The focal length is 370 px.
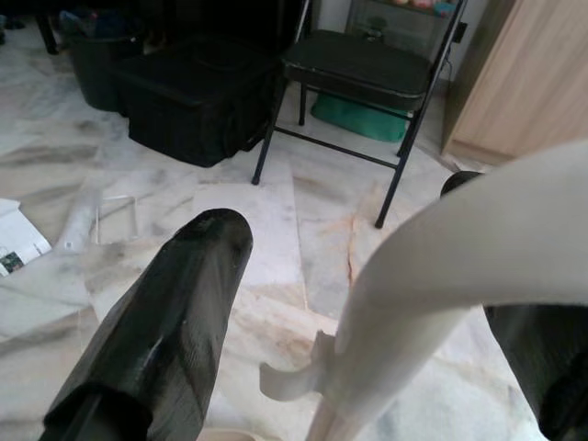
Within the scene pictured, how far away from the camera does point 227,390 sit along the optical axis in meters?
0.746

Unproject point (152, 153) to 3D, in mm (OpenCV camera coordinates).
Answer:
(-470, -202, 1203)

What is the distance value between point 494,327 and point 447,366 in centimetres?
86.3

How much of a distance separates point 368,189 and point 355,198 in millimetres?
82

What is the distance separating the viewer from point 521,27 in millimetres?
1153

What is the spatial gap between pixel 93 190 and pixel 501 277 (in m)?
1.141

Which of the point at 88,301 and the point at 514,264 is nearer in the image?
the point at 514,264

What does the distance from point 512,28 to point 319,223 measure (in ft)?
2.820

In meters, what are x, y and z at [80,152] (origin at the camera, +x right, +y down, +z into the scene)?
(-0.679, -0.198, 1.157)

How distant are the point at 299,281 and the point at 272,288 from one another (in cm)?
8.6

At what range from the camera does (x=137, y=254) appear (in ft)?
3.054

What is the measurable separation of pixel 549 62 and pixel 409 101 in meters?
0.654

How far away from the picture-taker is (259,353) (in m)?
0.806

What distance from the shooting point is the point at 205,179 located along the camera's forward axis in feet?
3.766

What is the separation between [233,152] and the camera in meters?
1.242

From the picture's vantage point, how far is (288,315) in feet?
2.894

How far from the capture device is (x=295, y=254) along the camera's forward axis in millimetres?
1018

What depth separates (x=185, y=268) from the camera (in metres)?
0.065

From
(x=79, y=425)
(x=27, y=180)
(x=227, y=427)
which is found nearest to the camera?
(x=79, y=425)

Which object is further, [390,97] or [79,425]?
[390,97]

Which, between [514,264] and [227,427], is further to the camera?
[227,427]

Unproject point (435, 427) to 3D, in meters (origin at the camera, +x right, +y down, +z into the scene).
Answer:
(0.285, 0.434, 0.759)

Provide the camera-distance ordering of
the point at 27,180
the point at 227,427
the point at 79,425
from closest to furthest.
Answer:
the point at 79,425 < the point at 227,427 < the point at 27,180
